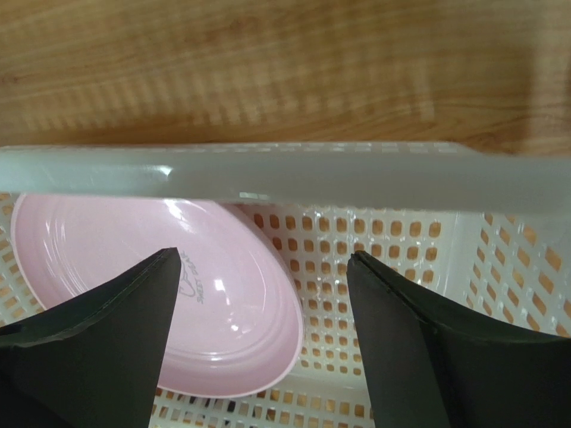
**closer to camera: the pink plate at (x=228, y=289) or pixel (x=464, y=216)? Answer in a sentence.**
Of the pink plate at (x=228, y=289) and pixel (x=464, y=216), the lower depth value goes to pixel (x=464, y=216).

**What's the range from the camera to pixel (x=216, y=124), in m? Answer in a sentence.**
From the viewpoint of this photo, pixel (x=216, y=124) is 0.197 m away.

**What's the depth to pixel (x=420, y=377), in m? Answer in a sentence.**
From the viewpoint of this photo, pixel (x=420, y=377) is 0.081 m away.

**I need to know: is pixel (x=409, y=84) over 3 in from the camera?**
yes

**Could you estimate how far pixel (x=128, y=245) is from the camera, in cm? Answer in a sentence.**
From the lens, pixel (x=128, y=245) is about 25.9 cm away.

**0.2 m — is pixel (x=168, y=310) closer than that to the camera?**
yes

